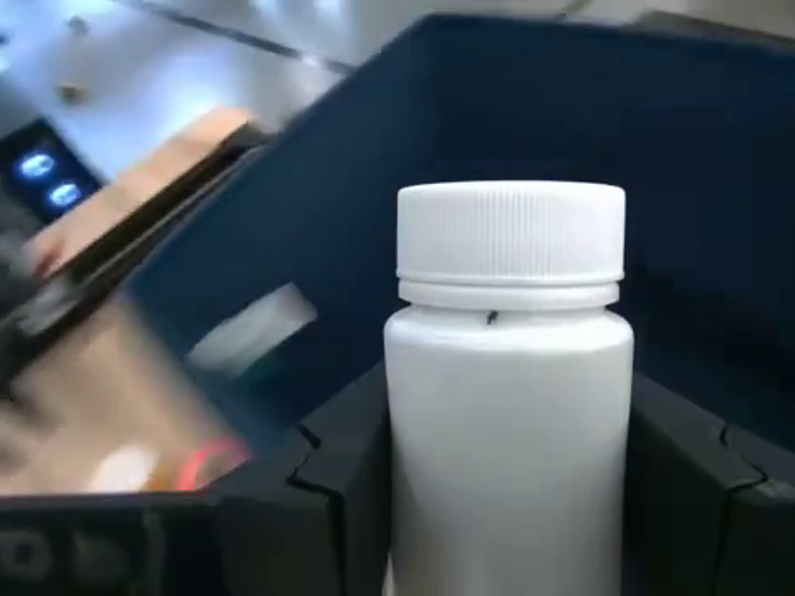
direct distance the ribbed cap at (x=510, y=240)–the white bottle at (x=510, y=381) ... 0.02 meters.
length (the ribbed cap) ... 0.03 meters.
